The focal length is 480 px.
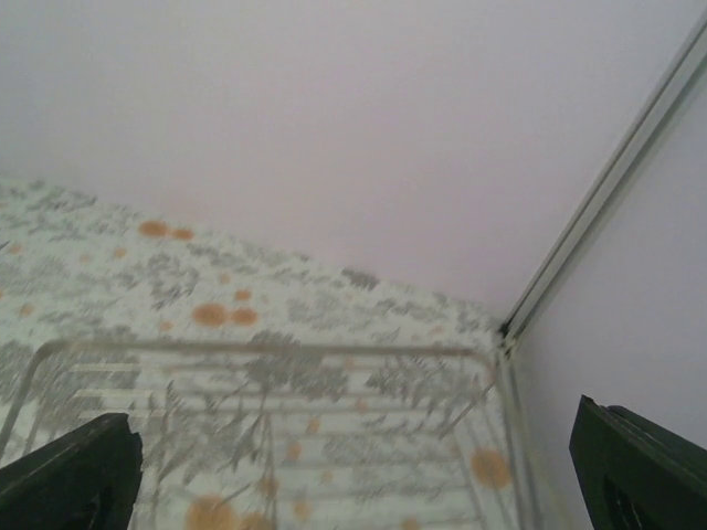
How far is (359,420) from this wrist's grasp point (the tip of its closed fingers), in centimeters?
43.9

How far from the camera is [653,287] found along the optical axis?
46.5 centimetres

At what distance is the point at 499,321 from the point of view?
2.394ft

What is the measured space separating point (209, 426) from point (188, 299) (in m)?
0.177

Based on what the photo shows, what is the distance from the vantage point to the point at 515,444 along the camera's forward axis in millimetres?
540

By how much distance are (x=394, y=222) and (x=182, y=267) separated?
28.9 centimetres

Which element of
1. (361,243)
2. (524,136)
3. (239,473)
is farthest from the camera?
(361,243)

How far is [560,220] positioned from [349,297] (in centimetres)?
29.8

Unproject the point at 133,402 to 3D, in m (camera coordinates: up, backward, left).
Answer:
(-0.135, -0.464, 0.217)

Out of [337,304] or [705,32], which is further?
[337,304]

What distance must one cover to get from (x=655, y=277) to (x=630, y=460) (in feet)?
1.517

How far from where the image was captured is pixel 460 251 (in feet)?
2.193

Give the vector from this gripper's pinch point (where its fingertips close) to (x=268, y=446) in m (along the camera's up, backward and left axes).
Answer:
(-0.144, -0.371, 0.086)

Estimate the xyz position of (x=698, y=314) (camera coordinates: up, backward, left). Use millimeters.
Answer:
(-42, -404, -298)

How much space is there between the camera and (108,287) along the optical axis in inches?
22.36

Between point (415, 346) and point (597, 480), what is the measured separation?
53.3cm

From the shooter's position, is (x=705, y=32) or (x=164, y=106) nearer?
(x=705, y=32)

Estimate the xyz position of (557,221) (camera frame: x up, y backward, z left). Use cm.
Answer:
(5.7, -61.9, -26.7)

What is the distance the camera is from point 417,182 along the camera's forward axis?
2.004 feet

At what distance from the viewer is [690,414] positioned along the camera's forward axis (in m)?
0.383

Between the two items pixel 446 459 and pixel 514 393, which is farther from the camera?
pixel 514 393

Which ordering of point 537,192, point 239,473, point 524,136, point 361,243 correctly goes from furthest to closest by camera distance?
point 361,243 → point 537,192 → point 524,136 → point 239,473

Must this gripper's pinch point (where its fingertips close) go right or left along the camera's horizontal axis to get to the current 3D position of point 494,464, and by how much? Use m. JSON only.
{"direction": "right", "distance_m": 0.151}

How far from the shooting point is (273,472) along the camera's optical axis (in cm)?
44.6

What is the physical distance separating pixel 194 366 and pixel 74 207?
1.070ft

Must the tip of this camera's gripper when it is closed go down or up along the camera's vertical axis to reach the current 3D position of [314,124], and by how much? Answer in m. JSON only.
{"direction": "up", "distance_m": 0.207}

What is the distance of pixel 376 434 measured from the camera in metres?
0.506
